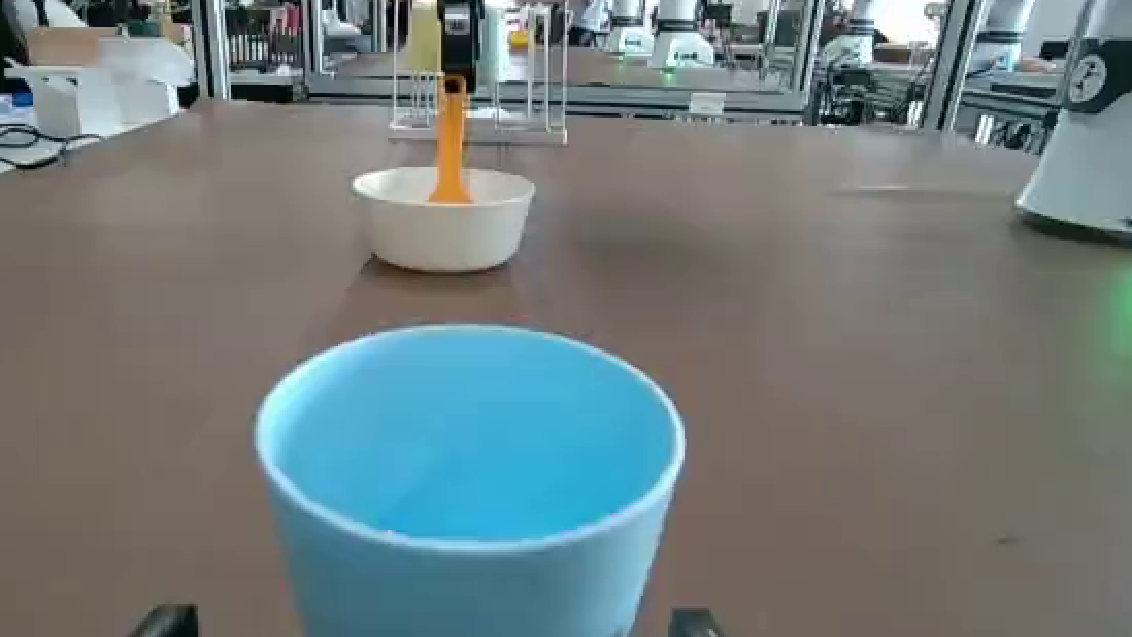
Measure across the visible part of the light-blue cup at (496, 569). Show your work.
Actual size ≈ 6.4 cm
Edge pixels: (301, 619), (662, 527)
Apparent size = √((662 - 301)² + (619 - 527)²) = 373 px
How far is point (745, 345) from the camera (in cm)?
40.7
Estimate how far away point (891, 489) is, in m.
0.283
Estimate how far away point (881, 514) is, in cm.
26.8
